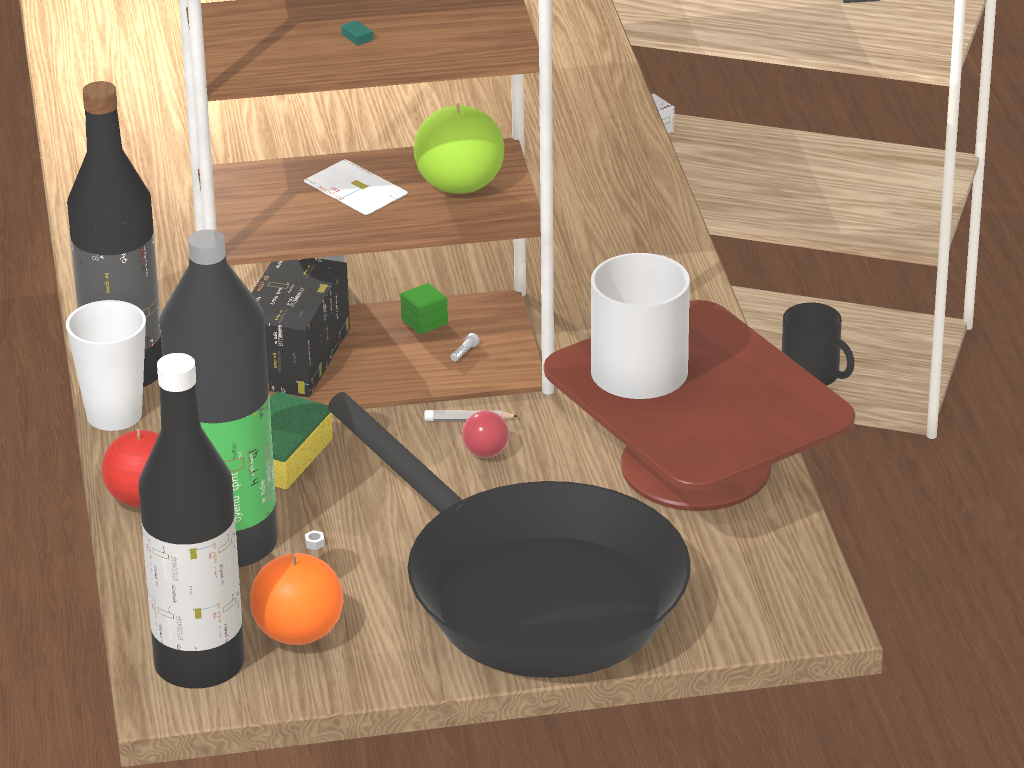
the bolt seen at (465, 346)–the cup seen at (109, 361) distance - 0.35 metres
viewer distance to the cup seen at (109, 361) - 3.24 metres
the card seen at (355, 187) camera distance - 3.31 metres
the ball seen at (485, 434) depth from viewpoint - 3.23 metres
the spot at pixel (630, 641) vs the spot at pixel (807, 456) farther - the spot at pixel (807, 456)
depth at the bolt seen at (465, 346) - 3.38 metres
